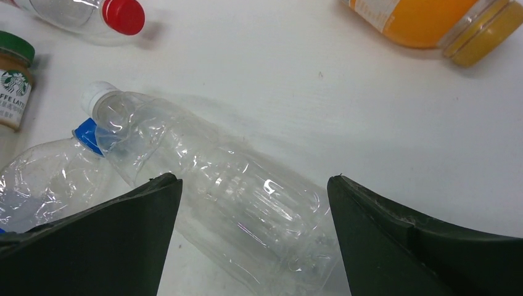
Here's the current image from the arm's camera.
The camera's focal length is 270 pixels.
Sorting the red cap at (122, 12) and the bottle at (255, 218) by pixel x in descending order, which comes first, the bottle at (255, 218) or the red cap at (122, 12)? Return JSON. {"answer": "the bottle"}
Going to the red cap at (122, 12) and then back again, does the gripper move rightward first, in the camera's view? Return JSON. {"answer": "no"}
In a y-up frame laid over the photo, is the y component of the offset vector from the bottle at (255, 218) toward the red cap at (122, 12) positive or negative? Return JSON. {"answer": "positive"}
